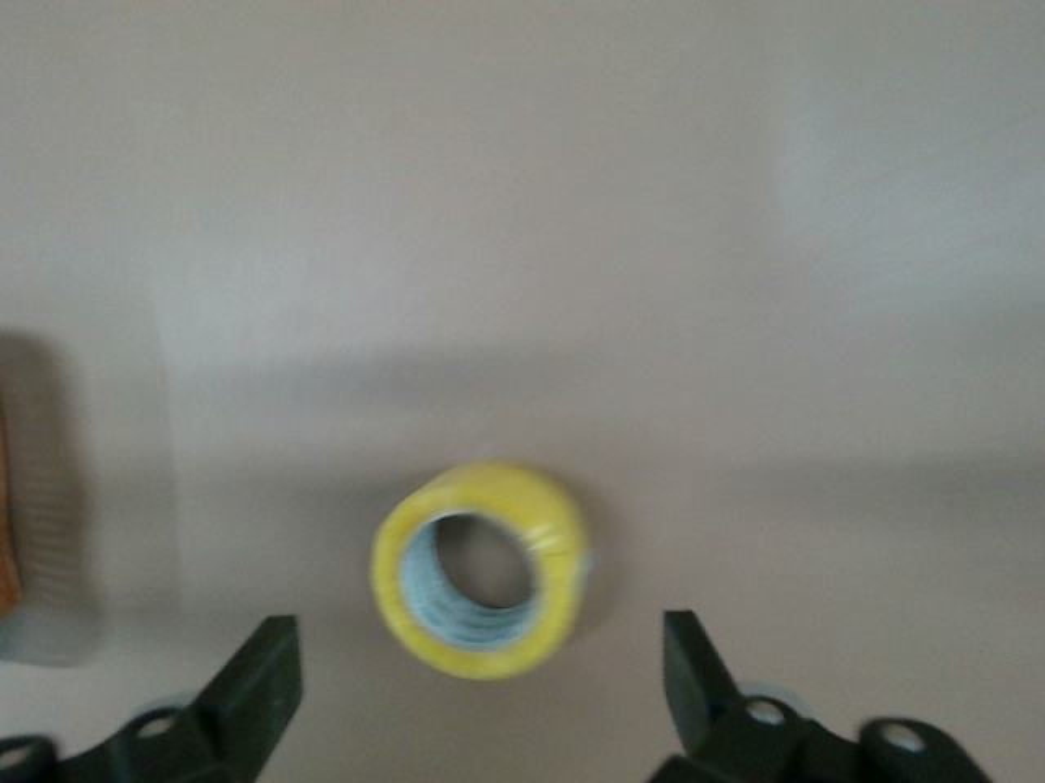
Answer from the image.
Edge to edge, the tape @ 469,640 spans 11 cm.
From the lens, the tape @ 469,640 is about 34 cm away.
